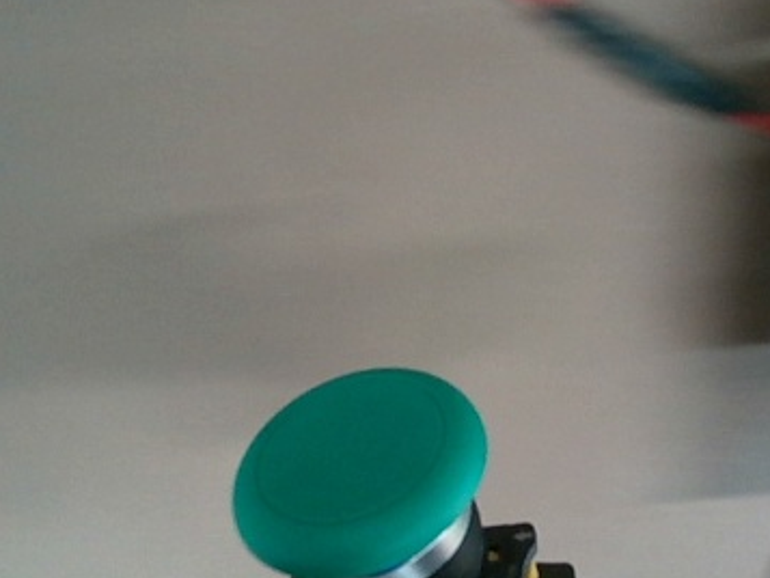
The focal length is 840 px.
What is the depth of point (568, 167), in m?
0.24
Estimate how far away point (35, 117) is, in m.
0.22
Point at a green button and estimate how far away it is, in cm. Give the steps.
Pixel: (367, 466)
Edge pixels: (251, 547), (470, 401)
Size in pixels = √((470 − 251)² + (547 − 401)²) = 263 px
Real size ≈ 3.9 cm
Distance from the camera = focal length × real size / size in pixels = 840 × 3.9 / 263 = 12.5 cm
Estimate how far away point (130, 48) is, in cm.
21.1
